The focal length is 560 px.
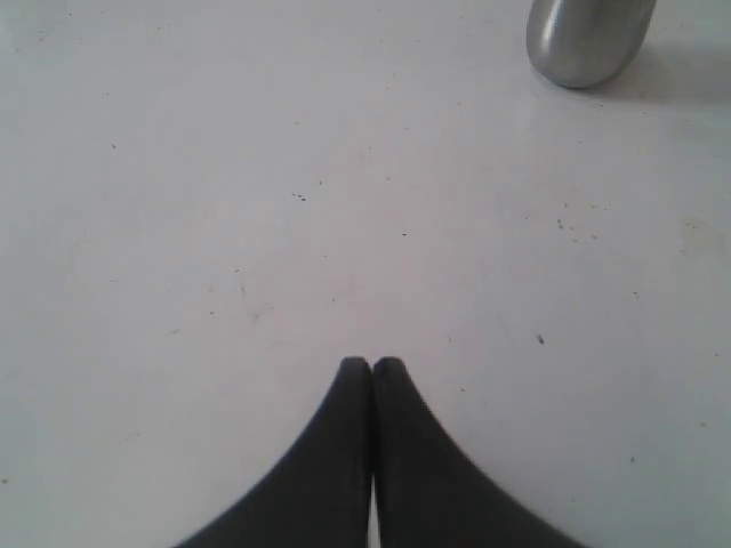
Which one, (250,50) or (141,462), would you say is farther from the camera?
(250,50)

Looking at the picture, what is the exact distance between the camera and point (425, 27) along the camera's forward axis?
0.452m

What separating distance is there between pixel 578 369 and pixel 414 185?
0.448ft

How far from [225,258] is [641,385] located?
0.683ft

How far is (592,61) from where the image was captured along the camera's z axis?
36.5cm

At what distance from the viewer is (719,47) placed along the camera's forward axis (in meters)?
0.442

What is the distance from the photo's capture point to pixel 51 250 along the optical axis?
0.971 ft

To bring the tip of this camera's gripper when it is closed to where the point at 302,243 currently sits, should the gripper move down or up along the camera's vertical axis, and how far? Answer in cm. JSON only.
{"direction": "up", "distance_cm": 3.5}

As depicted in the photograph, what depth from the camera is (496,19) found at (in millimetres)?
462

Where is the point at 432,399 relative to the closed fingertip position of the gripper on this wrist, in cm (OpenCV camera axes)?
(2.8, 3.4, 12.6)

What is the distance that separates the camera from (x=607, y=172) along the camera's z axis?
1.131 ft

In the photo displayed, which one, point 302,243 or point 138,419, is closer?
point 138,419

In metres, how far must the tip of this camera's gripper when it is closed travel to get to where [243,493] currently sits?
0.126

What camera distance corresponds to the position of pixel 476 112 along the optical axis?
379 mm

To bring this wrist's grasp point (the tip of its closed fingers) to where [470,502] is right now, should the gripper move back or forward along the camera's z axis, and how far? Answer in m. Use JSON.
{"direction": "back", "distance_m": 0.052}

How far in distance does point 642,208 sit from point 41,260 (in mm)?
328

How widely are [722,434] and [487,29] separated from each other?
33.5cm

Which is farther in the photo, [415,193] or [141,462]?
[415,193]

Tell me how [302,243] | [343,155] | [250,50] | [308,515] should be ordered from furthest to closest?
[250,50], [343,155], [302,243], [308,515]

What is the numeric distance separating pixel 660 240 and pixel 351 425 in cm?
27.9

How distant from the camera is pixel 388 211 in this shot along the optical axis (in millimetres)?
318

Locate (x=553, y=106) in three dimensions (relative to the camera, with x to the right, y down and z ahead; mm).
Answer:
(129, -97, 385)

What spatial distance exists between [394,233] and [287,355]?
92 millimetres

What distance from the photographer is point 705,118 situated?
0.382 meters

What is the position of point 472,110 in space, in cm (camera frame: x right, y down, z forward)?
(7.3, -9.4, 38.1)

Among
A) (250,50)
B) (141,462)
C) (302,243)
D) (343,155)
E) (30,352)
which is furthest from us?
(250,50)

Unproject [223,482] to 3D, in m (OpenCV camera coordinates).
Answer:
(-0.055, 0.091, 0.220)
